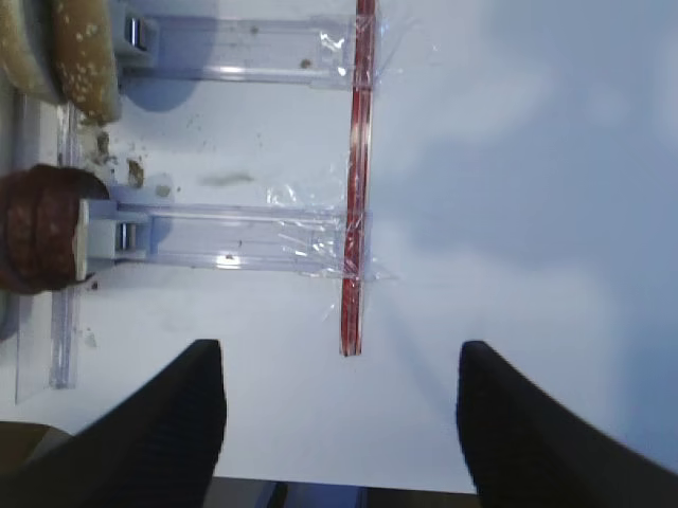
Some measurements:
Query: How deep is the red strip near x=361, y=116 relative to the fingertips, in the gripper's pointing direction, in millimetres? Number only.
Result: 197
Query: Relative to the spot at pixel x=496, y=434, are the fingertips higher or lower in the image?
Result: higher
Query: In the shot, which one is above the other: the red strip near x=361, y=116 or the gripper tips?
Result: the red strip near x=361, y=116
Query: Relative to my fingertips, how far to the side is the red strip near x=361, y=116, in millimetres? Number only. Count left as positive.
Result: -13
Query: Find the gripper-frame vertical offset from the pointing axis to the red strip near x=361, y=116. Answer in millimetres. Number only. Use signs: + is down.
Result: -31
